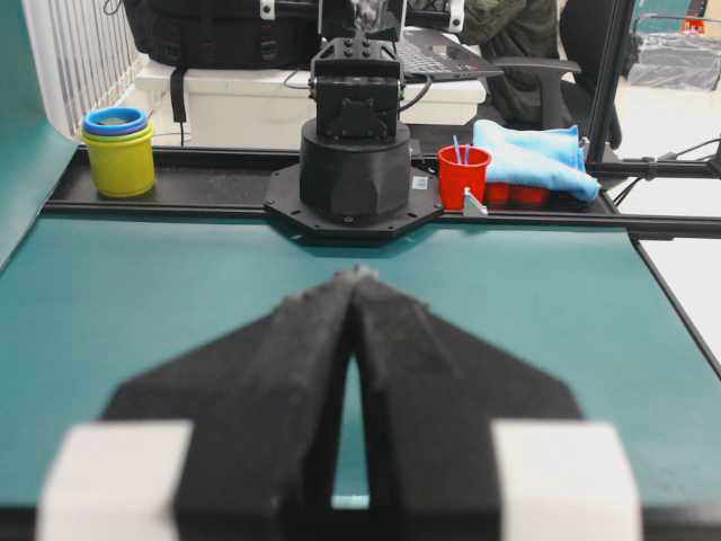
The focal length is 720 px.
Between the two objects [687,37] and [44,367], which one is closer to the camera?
[44,367]

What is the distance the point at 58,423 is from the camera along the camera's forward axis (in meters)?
0.550

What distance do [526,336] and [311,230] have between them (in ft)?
0.820

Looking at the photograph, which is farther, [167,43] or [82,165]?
[167,43]

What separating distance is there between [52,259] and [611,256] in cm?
59.6

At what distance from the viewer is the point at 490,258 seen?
0.771 m

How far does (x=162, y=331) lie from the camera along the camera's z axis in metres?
0.650

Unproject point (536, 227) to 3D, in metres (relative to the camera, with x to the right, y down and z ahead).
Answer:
(0.220, -0.045, 0.835)

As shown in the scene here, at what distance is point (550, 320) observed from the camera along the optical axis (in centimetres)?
67.7

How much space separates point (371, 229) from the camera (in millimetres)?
758

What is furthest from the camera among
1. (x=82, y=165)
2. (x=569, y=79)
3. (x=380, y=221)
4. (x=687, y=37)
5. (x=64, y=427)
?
(x=687, y=37)

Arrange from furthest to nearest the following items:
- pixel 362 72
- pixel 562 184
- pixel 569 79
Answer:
pixel 569 79 > pixel 562 184 > pixel 362 72

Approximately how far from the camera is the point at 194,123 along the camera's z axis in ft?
4.206

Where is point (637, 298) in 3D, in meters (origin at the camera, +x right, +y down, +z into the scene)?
(0.286, 0.032, 0.708)

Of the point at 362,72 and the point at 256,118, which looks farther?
the point at 256,118

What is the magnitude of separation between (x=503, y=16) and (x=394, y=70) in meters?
1.612

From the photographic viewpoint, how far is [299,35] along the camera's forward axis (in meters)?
1.235

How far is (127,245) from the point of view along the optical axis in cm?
78.0

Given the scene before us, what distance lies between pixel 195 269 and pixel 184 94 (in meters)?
0.611

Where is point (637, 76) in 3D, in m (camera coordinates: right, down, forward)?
(1.512, -0.992, 3.732)

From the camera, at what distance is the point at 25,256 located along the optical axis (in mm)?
756

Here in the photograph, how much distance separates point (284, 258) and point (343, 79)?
19.5cm

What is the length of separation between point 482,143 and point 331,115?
11.60 inches
